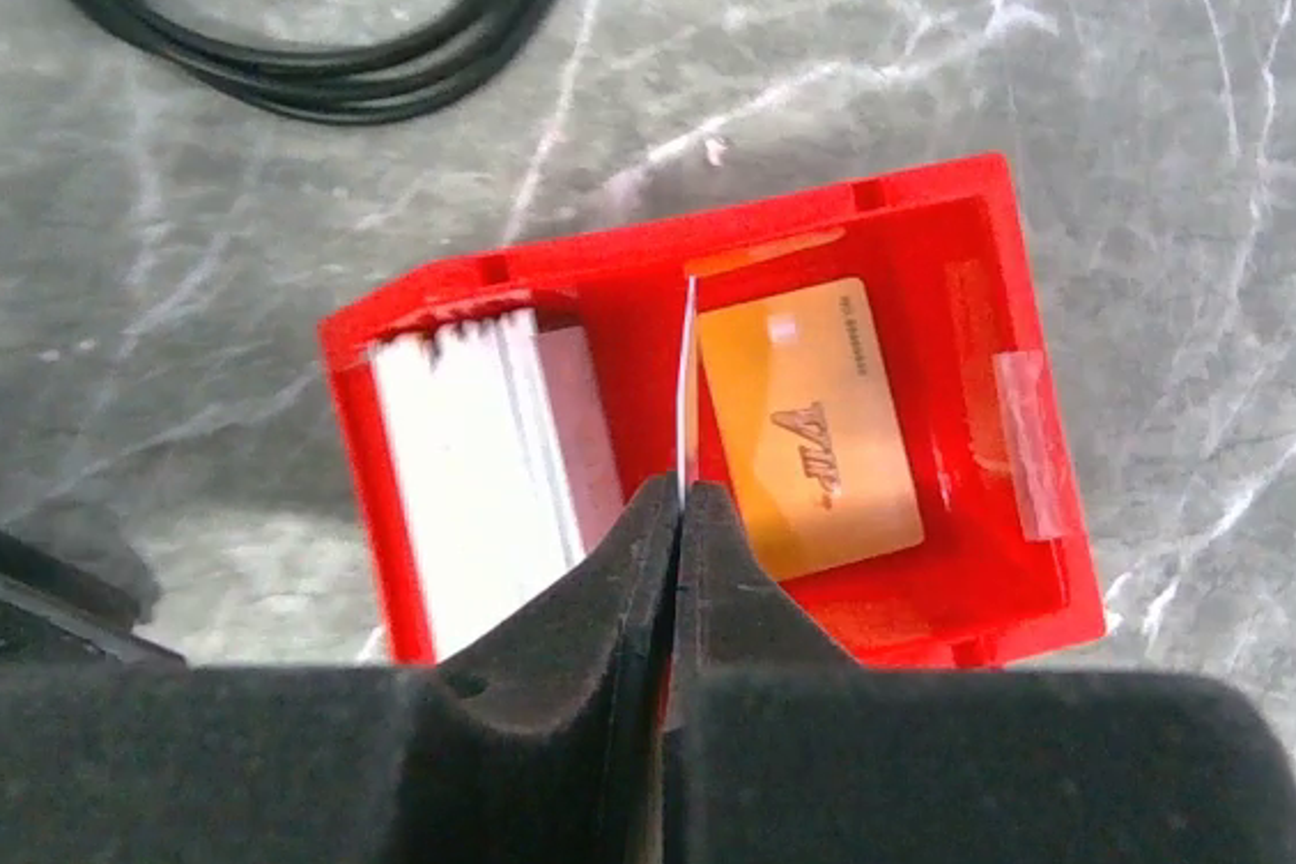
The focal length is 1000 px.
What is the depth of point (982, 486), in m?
0.286
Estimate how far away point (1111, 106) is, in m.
0.323
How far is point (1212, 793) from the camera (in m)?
0.031
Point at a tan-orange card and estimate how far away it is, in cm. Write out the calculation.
Pixel: (787, 345)
Edges: (776, 297), (843, 564)
Apparent size = sqrt((843 - 776)^2 + (564 - 297)^2) = 275 px
Actual size ≈ 8.5 cm
Distance = focal length * actual size / apparent size = 1000 * 8.5 / 275 = 30.9 cm
